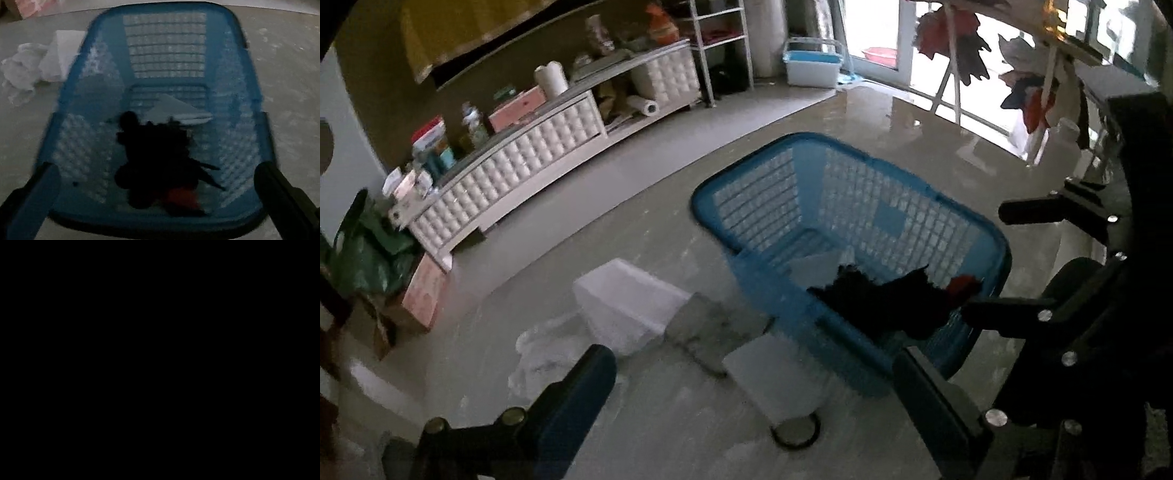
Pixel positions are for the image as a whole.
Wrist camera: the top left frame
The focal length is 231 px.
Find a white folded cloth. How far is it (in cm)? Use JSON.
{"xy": [178, 111], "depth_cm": 34.2}
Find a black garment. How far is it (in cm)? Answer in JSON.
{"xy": [157, 149], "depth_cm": 25.3}
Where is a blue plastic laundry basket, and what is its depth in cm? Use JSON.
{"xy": [97, 73], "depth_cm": 27.5}
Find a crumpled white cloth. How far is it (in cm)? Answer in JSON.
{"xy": [20, 70], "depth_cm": 43.2}
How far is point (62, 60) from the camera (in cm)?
40.2
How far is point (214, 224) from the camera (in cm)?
13.8
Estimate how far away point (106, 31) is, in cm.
29.4
